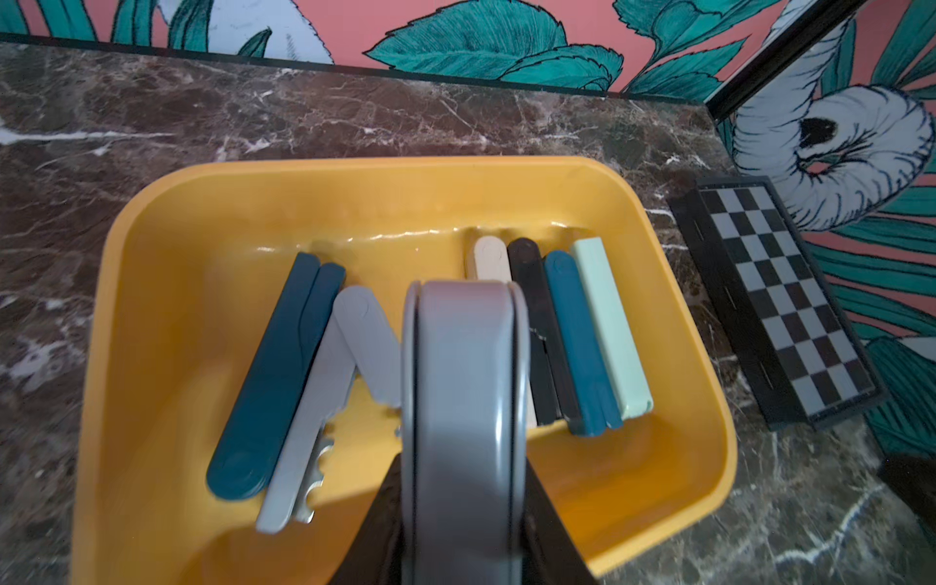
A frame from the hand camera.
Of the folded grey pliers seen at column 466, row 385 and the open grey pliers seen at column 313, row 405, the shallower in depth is the folded grey pliers.
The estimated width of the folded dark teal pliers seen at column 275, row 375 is 1.3 inches.
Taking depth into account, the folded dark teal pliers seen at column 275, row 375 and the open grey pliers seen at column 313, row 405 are 1.1 inches apart.
